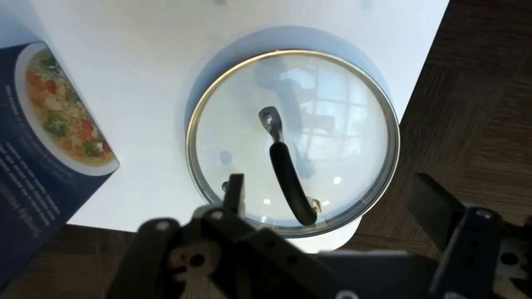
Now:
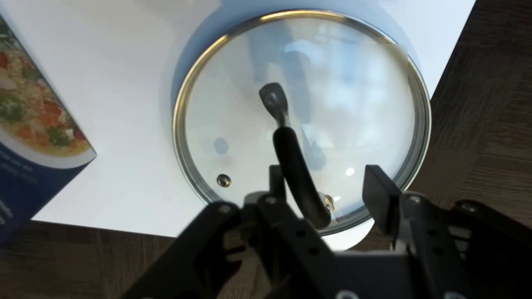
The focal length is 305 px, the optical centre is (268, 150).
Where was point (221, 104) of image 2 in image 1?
[228, 123]
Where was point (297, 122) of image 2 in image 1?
[290, 138]
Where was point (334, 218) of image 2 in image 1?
[322, 220]
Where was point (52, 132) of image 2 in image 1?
[87, 145]
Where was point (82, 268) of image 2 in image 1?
[79, 279]
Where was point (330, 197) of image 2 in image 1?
[318, 201]
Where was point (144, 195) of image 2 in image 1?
[158, 200]
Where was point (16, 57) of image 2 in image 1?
[61, 83]
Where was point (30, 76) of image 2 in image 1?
[71, 99]
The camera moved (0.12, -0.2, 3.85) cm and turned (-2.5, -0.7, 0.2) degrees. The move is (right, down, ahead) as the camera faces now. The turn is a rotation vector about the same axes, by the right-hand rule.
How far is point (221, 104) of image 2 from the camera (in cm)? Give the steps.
Match in image 1: (228, 123)
Lens distortion: small
With the camera's turn undone = (228, 123) rotated by (2.5, 0.7, -0.2) degrees = (231, 110)
Disparity in x = 231 - 221 = 10 px
Pixels from centre = 231 - 268 = -37 px
Depth = (focal length × move right - pixels from centre × move ahead) / disparity = (305 × 0.12 - (-37) × 3.85) / 10 = (36.6 - (-142.45)) / 10 = 179.05 / 10 = 17.9 cm
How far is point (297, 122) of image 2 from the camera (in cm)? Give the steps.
Match in image 1: (290, 138)
Lens distortion: small
With the camera's turn undone = (290, 138) rotated by (2.5, 0.7, -0.2) degrees = (294, 125)
Disparity in x = 294 - 297 = -3 px, too small to triangulate
Estimated depth ≈ 19.4 cm
